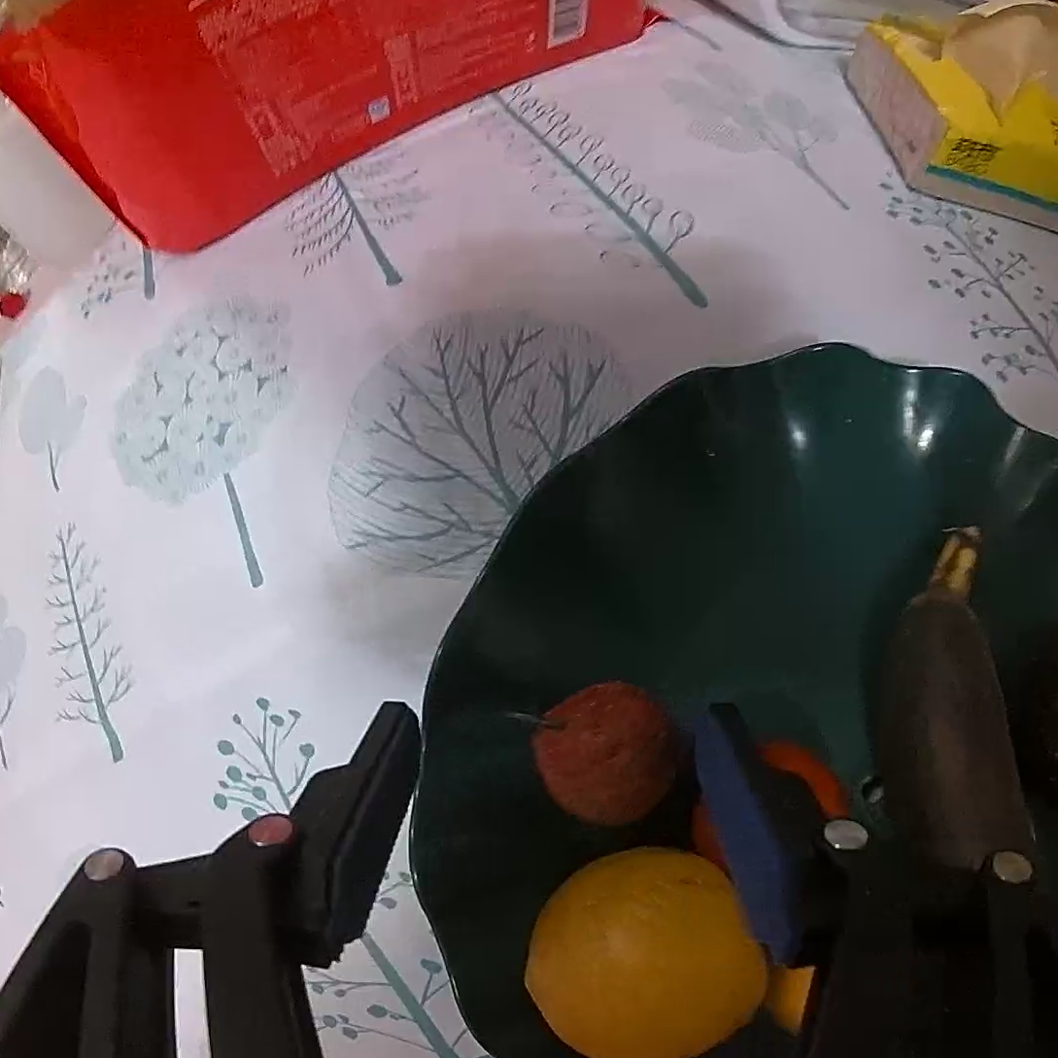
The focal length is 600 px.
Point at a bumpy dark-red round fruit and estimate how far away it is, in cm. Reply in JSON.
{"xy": [604, 751], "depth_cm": 12.9}
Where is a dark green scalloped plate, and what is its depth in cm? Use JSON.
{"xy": [739, 545], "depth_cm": 15.5}
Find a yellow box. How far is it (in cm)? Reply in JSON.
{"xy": [961, 151], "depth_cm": 16.0}
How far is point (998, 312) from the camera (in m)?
0.178
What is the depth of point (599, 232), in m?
0.192
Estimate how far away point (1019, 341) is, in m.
0.174
